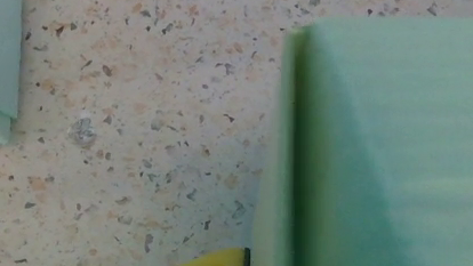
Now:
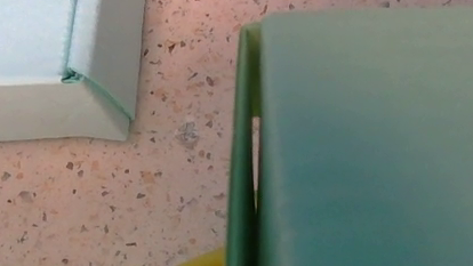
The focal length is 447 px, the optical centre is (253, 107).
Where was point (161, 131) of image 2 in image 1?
[51, 130]
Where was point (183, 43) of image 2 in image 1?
[73, 26]
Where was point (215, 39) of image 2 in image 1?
[111, 21]
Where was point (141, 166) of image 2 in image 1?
[28, 171]
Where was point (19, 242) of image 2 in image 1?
out of view
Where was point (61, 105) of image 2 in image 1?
out of view
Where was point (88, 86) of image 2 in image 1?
out of view
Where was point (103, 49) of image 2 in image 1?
out of view
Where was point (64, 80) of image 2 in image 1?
out of view
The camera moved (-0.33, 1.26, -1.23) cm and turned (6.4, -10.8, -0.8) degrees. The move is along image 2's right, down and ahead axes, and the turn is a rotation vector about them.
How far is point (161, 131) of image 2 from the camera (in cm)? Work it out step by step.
Match in image 1: (51, 130)
Lens distortion: small
Corrected for the turn = (51, 130) rotated by (-6.4, 10.8, 0.8) degrees = (143, 176)
Shift in y = 176 - 131 = 45 px
Pixels from centre = 176 - 107 = 69 px
Depth = (focal length * move down - pixels from centre * move ahead) / shift = (447 * 1.26 - 69 * (-1.23)) / 45 = (563.22 - (-84.87)) / 45 = 648.09 / 45 = 14.4 cm
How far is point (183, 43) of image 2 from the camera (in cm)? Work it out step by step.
Match in image 1: (73, 26)
Lens distortion: small
Corrected for the turn = (73, 26) rotated by (-6.4, 10.8, 0.8) degrees = (168, 78)
Shift in y = 78 - 43 = 35 px
Pixels from centre = 78 - 107 = -29 px
Depth = (focal length * move down - pixels from centre * move ahead) / shift = (447 * 1.26 - (-29) * (-1.23)) / 35 = (563.22 - 35.67) / 35 = 527.55 / 35 = 15.1 cm
